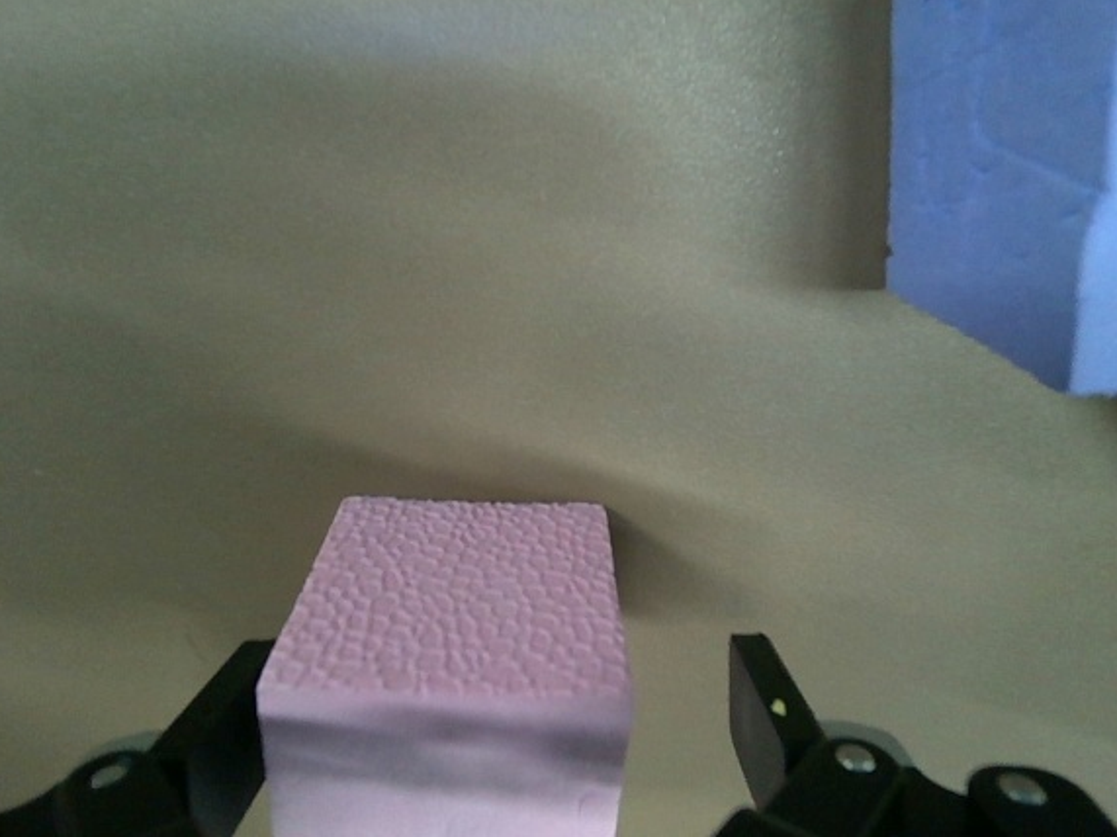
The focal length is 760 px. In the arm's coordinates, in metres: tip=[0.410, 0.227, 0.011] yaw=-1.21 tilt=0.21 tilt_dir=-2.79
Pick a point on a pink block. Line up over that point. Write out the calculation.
Pink block: at (448, 663)
Where the gripper would land: (508, 646)
Error right in the image ≈ -0.008 m
Error up in the image ≈ 0.024 m, ignoring height (the point only appears below the landing spot because of the viewpoint)
Image right, in the arm's axes = (cos(yaw), sin(yaw)) = (cos(-1.21), sin(-1.21)) = (0.353, -0.936)
Image up, in the arm's axes = (-sin(yaw), cos(yaw)) = (0.936, 0.353)
Move = error right × image right + error up × image up = -0.008 × (0.353, -0.936) + 0.024 × (0.936, 0.353) = (0.020, 0.016) m
Goal = tip + move = (0.410, 0.227) + (0.020, 0.016) = (0.430, 0.243) m
Length of the move = √(0.020² + 0.016²) = 0.026 m
Lined up before the move (within 0.02 m)? 0.026 ≥ 0.02, so no
